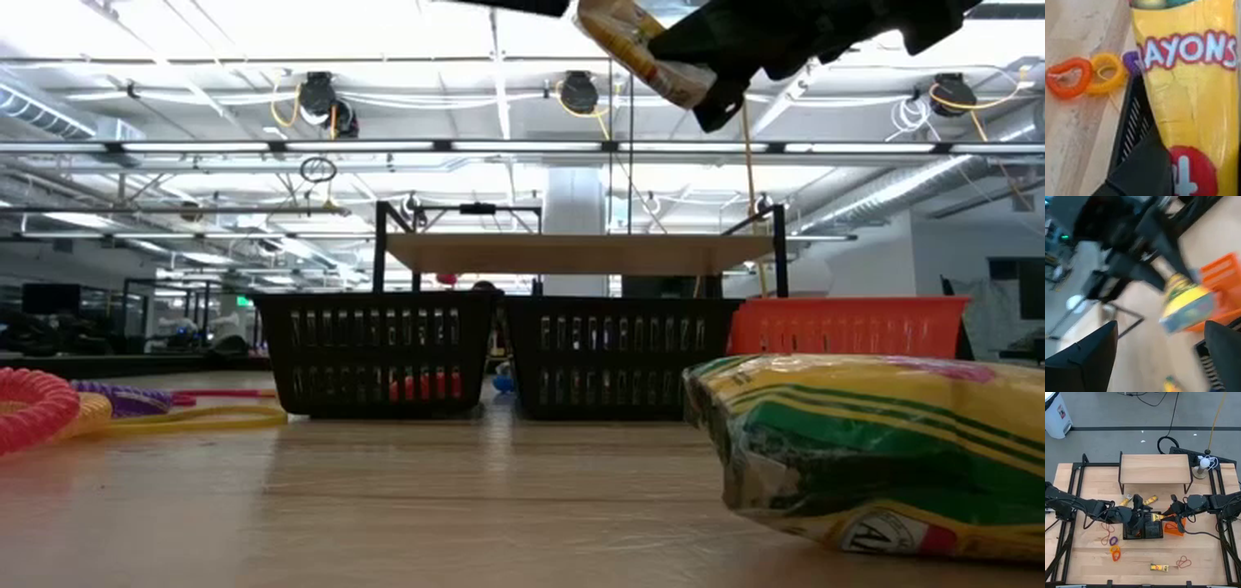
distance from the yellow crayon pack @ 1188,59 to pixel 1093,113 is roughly 322 millimetres
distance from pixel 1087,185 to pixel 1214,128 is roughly 278 millimetres
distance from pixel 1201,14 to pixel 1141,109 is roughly 270 millimetres
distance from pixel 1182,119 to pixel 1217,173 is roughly 14 millimetres
